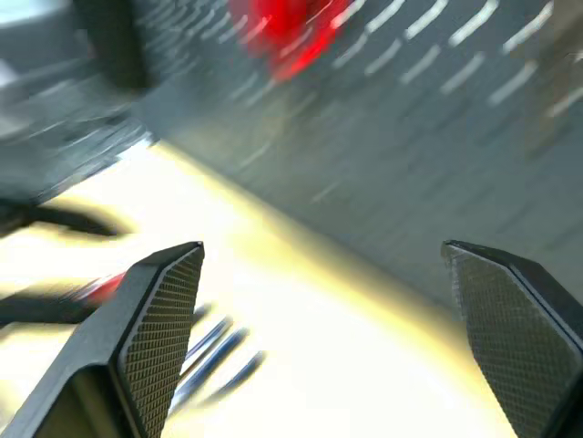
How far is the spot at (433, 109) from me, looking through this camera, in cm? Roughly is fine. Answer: Roughly 19 cm.
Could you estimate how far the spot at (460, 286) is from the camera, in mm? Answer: Its depth is about 96 mm.
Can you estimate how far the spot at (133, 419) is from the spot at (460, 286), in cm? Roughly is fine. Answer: approx 8 cm
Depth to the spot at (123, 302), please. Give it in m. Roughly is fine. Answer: Its depth is about 0.07 m.
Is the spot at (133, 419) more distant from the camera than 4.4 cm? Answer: Yep
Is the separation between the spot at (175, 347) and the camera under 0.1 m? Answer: Yep
